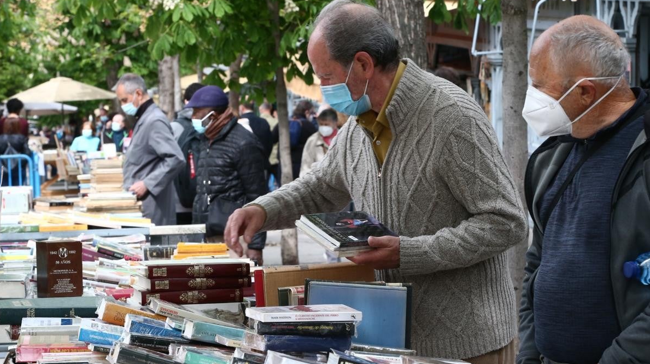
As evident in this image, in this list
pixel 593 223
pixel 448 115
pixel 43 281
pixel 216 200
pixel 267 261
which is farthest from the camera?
pixel 267 261

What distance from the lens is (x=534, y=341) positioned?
2.99m

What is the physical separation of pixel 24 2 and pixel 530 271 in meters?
8.80

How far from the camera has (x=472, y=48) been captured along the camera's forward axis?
45.1 feet

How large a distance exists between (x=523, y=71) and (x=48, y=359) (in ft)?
12.3

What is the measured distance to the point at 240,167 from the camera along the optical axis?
25.0 feet

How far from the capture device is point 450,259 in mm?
3024

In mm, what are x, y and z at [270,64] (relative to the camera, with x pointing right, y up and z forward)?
(-569, 1223, 9169)

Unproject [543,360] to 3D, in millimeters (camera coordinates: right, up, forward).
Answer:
(725, -592, 2921)

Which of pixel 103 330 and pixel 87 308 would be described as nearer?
pixel 103 330

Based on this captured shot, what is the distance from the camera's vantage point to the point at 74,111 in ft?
119

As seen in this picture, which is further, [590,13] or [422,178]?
[590,13]

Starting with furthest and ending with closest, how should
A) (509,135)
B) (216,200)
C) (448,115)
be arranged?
(216,200)
(509,135)
(448,115)

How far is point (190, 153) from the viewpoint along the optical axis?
8.95 metres

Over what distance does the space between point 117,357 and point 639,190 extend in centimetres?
154

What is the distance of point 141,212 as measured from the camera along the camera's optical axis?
7560 millimetres

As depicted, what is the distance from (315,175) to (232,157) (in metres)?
3.95

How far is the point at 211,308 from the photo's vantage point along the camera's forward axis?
3.26m

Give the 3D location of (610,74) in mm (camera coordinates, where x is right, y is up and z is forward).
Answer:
(856, 321, 2636)

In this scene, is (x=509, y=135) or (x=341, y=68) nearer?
(x=341, y=68)

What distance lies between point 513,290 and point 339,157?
0.86 meters

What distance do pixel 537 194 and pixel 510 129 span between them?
107 inches

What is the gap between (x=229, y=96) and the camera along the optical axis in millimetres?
13401
